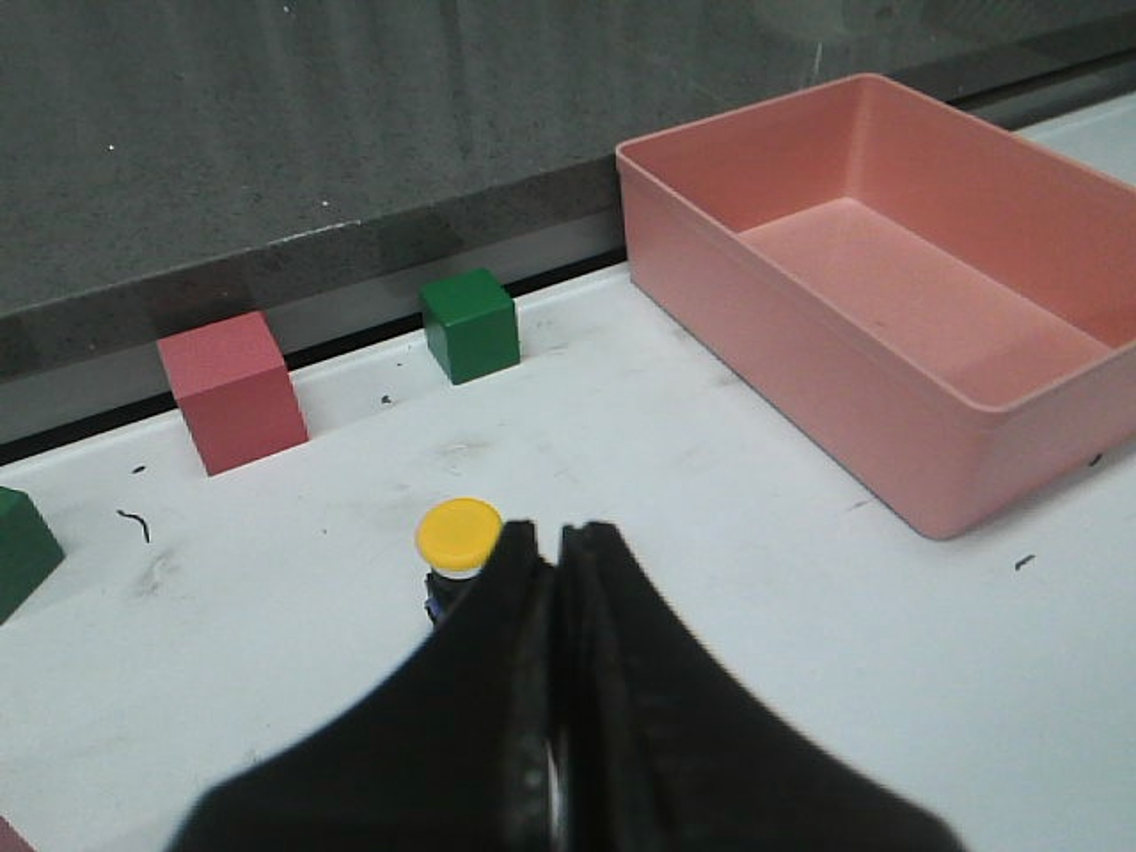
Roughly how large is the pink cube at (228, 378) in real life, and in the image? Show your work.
Real size ≈ 8.2 cm
Edge pixels: (210, 326), (257, 458)
Size in the image = √((257 − 210)² + (458 − 326)²) = 140 px
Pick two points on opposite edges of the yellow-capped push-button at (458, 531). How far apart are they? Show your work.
Real size ≈ 3.5 cm
Edge pixels: (439, 570), (475, 499)
Size in the image = √((475 − 439)² + (570 − 499)²) = 80 px
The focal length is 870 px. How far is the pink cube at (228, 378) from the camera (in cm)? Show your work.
Distance from the camera = focal length × real size ÷ size in the image = 870 × 8.2 ÷ 140 = 51.0 cm
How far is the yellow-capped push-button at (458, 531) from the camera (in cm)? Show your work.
Distance from the camera = focal length × real size ÷ size in the image = 870 × 3.5 ÷ 80 = 38.1 cm
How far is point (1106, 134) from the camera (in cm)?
80.7
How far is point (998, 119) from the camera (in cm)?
80.9
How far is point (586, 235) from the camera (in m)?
0.64
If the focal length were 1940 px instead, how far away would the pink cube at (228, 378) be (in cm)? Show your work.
Distance from the camera = focal length × real size ÷ size in the image = 1940 × 8.2 ÷ 140 = 113.6 cm
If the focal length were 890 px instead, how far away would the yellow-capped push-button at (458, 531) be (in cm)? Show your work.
Distance from the camera = focal length × real size ÷ size in the image = 890 × 3.5 ÷ 80 = 38.9 cm
